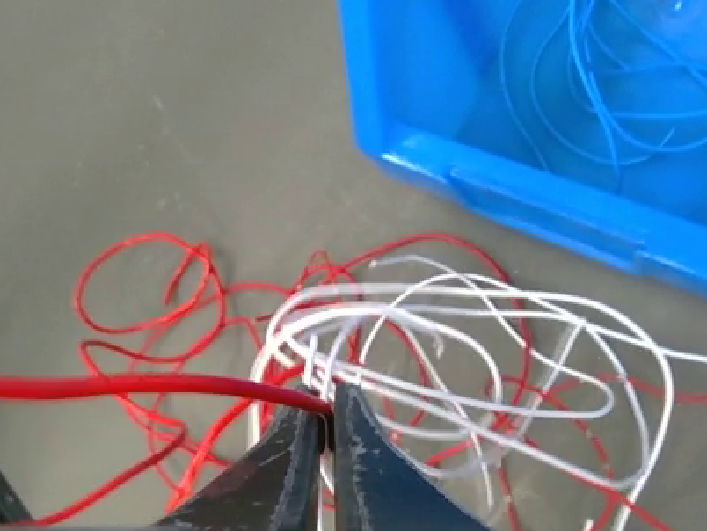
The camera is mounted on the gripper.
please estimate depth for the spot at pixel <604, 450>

It's about 10.2 inches away.

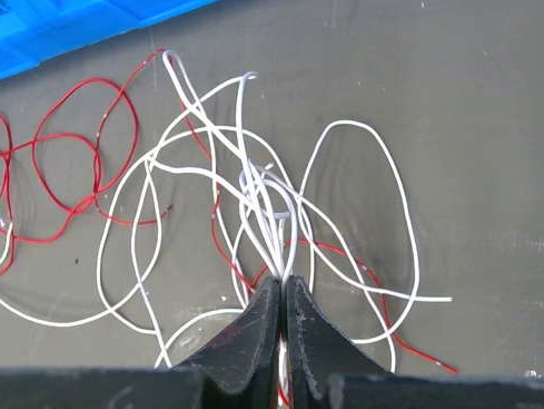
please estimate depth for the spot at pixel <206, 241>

It's about 10.5 inches away.

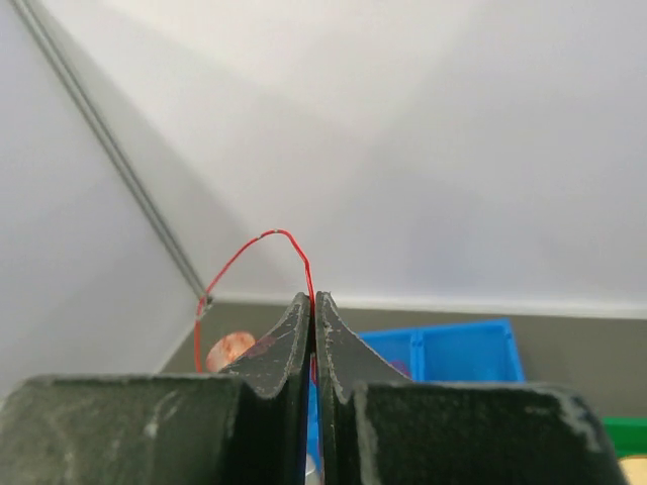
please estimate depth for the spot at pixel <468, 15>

It's about 22.1 inches away.

